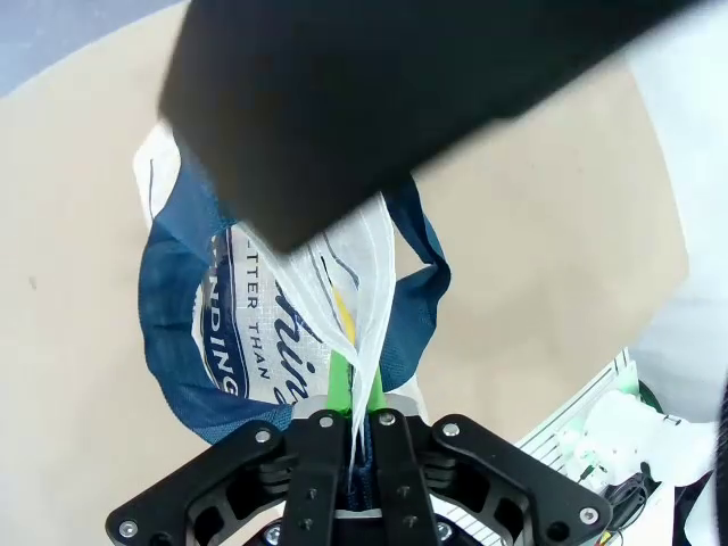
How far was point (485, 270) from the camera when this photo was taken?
42.4cm

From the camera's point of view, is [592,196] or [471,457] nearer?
[471,457]

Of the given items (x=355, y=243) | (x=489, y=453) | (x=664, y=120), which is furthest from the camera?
(x=664, y=120)

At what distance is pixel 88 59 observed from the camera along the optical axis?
290mm

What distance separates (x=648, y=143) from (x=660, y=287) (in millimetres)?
227

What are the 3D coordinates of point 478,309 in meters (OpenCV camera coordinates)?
(0.112, 0.017, 0.424)

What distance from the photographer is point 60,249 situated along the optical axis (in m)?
0.30

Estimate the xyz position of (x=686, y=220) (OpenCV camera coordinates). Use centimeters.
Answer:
(59.8, -14.0, 61.3)

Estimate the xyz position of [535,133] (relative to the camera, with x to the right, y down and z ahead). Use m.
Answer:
(0.196, -0.192, 0.442)

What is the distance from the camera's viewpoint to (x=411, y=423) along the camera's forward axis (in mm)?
116

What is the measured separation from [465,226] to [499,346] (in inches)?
5.36

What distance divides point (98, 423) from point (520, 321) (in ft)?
1.48

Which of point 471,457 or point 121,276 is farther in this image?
point 121,276

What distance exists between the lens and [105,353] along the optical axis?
315 millimetres

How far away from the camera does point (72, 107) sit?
290 mm

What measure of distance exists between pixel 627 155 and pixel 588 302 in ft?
0.77

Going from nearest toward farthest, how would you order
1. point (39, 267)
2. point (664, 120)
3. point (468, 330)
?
point (39, 267)
point (468, 330)
point (664, 120)

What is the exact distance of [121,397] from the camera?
32.0cm

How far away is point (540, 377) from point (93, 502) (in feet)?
1.69

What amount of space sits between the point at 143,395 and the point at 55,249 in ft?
0.52

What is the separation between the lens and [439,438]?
4.18 inches

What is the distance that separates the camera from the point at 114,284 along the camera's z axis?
1.036 ft
